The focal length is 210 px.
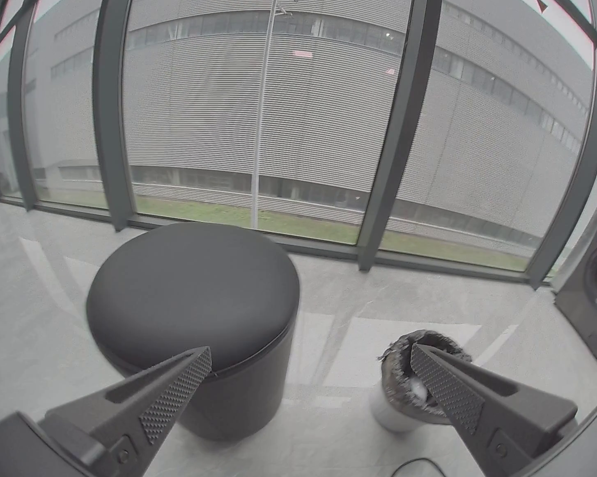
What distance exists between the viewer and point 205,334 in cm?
19.4

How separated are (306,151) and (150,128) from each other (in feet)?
2.749

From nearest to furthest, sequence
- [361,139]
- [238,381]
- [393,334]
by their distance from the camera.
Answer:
[238,381], [393,334], [361,139]

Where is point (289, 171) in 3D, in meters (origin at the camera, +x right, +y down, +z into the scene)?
(-0.045, -0.321, 0.992)

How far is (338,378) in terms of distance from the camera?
1.893 ft

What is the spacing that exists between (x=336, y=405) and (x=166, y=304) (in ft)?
1.851

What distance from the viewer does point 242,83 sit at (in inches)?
31.64

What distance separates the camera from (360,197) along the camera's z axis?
1.024 m

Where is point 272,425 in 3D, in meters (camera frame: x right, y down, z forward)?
(-0.076, 0.491, 0.444)

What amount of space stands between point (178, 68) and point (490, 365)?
6.247 ft

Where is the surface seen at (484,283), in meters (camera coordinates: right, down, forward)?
(1.172, 0.281, 1.043)

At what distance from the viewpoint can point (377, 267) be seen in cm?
110.7

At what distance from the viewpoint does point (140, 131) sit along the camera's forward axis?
926mm

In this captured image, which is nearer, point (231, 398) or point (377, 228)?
point (231, 398)

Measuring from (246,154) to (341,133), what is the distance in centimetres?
45.4

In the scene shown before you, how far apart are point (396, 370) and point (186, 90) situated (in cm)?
131.4

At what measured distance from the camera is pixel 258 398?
10.67 inches

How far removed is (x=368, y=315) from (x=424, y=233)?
1.932 ft

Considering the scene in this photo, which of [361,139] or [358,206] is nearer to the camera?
[361,139]

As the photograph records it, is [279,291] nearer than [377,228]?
Yes

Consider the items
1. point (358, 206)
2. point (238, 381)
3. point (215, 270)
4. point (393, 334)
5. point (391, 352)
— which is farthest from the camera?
point (358, 206)

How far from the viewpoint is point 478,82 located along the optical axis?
25.41 inches

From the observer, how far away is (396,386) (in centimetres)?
36.1
